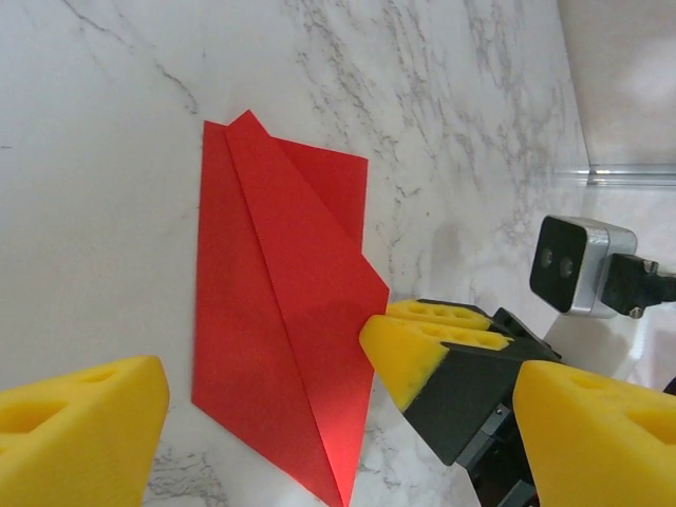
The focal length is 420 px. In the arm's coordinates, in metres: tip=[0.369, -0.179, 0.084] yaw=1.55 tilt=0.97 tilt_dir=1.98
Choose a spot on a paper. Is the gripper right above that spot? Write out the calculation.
Paper: at (289, 290)
Spot straight below the gripper: (169, 315)
Gap right in the picture ≈ 0.052 m
Gap up in the picture ≈ -0.002 m
Picture right, in the arm's axes = (cos(yaw), sin(yaw)) = (cos(1.55), sin(1.55)) = (0.021, 1.000)
Picture up, in the arm's axes = (-sin(yaw), cos(yaw)) = (-1.000, 0.021)
Move = gap right × picture right + gap up × picture up = 0.052 × (0.021, 1.000) + (-0.002) × (-1.000, 0.021) = (0.003, 0.052) m
Goal = tip + move = (0.369, -0.179) + (0.003, 0.052) = (0.372, -0.127) m
Length of the move = √(0.003² + 0.052²) = 0.052 m
Lined up (within 0.02 m)? 0.052 ≥ 0.02, so no
